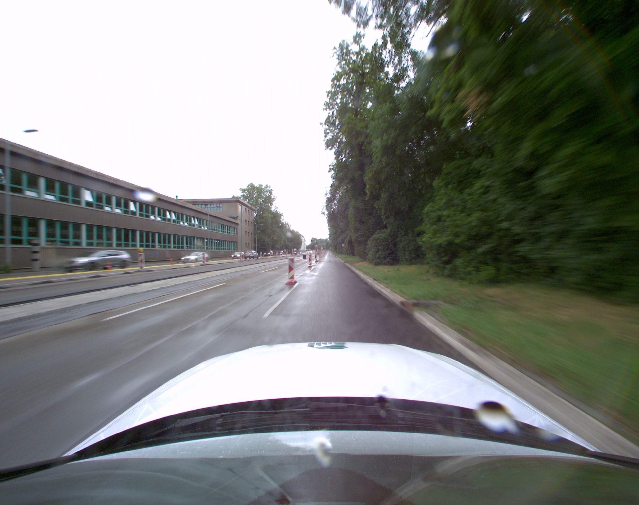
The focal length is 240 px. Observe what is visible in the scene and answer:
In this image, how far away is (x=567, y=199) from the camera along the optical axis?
19.3 ft

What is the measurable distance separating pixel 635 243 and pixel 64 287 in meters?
16.1

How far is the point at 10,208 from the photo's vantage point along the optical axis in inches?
781

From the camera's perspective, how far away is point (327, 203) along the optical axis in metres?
47.5

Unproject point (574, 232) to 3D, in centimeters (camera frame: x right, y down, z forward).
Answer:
(581, -42, 556)

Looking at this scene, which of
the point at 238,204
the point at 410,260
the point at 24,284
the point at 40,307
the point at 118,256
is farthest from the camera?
the point at 238,204

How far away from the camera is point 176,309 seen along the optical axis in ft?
19.2

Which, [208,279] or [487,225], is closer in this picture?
[487,225]

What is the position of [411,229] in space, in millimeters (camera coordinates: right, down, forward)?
(6473, -1575, 17661)

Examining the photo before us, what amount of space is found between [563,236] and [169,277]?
53.8ft

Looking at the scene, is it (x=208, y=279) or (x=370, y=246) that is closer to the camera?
(x=208, y=279)

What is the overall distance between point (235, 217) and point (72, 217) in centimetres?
4419

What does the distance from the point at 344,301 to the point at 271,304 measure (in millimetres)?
2008

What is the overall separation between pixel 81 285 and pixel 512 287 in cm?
1487

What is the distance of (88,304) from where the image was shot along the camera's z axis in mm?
6407

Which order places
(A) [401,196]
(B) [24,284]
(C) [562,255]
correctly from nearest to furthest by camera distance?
(C) [562,255]
(B) [24,284]
(A) [401,196]

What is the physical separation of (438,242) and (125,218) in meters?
37.4

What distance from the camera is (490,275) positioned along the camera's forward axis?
8.47 meters

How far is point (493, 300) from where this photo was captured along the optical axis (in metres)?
5.36

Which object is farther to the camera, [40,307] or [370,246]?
[370,246]

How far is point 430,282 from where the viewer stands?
8.67 metres

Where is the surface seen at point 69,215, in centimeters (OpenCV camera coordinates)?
(-2588, -352, 2429)

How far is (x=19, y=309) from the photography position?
5.87 m
